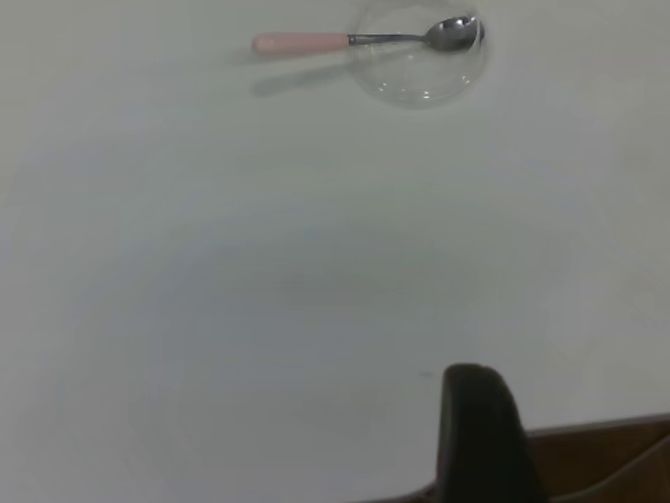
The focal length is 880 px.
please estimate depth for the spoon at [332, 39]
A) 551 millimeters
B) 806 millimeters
A
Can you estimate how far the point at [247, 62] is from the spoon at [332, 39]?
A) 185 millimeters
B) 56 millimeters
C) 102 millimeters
B
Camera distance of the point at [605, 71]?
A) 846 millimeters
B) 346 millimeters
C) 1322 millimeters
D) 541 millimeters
D
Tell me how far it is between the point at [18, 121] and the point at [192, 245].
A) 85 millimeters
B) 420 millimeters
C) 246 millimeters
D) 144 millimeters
D
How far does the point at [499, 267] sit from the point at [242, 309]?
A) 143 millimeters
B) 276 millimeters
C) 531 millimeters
A
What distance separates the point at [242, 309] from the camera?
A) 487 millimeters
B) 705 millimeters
A
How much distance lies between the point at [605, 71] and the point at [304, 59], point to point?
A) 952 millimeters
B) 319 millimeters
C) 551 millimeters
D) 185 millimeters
D
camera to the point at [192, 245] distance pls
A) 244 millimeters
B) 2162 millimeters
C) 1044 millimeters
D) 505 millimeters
D
